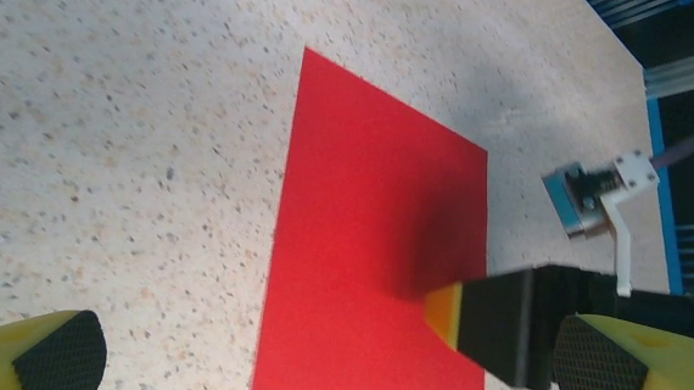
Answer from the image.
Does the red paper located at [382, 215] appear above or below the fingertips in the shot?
In the shot, the red paper located at [382, 215] is above the fingertips.

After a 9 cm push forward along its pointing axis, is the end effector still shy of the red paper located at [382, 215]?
yes

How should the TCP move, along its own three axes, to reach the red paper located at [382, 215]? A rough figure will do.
It's 3 cm to the right, 9 cm down and 19 cm forward.

